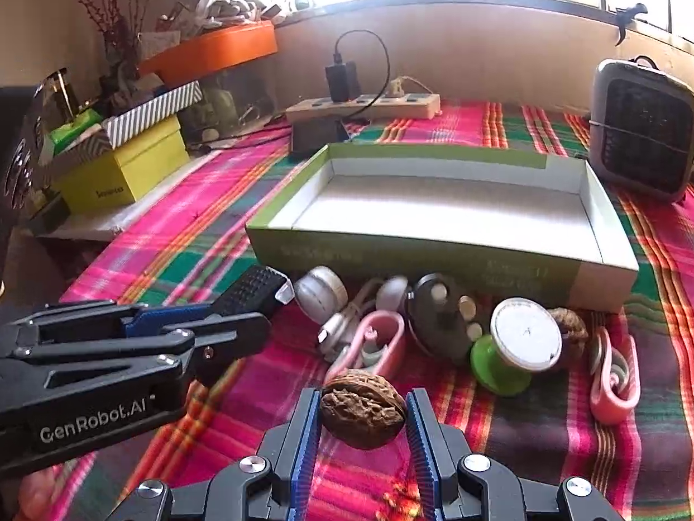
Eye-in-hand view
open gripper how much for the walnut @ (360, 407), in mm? 28 millimeters
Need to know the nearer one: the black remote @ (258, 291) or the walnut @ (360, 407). the walnut
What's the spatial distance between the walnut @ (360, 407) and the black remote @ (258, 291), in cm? 8.0 centimeters
